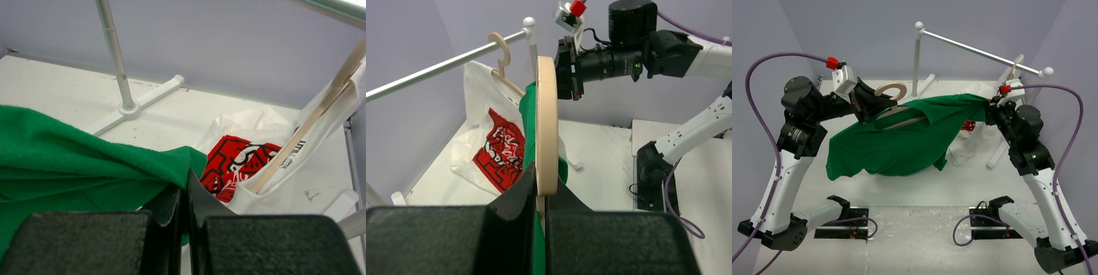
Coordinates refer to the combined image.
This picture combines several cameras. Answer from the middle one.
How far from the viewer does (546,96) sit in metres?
0.081

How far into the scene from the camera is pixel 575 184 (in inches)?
28.23

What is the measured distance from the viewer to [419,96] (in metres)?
0.762

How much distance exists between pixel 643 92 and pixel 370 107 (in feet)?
2.864

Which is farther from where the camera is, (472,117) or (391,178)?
(472,117)

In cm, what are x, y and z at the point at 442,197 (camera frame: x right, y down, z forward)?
(-35.0, 18.5, 70.6)

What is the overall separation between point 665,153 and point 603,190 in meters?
0.219

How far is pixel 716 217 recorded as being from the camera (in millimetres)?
607

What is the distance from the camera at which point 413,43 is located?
719mm

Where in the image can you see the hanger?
(547, 127)

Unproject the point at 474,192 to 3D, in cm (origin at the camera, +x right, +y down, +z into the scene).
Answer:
(-25.1, 17.2, 71.3)

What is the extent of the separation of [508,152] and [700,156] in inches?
25.84

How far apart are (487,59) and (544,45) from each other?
0.263 metres

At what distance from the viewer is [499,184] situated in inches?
28.19

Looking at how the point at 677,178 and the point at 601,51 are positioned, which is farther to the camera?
the point at 677,178

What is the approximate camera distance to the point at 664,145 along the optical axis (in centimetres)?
57.4

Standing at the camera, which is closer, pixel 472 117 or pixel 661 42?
pixel 661 42

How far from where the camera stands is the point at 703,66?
1.290 feet
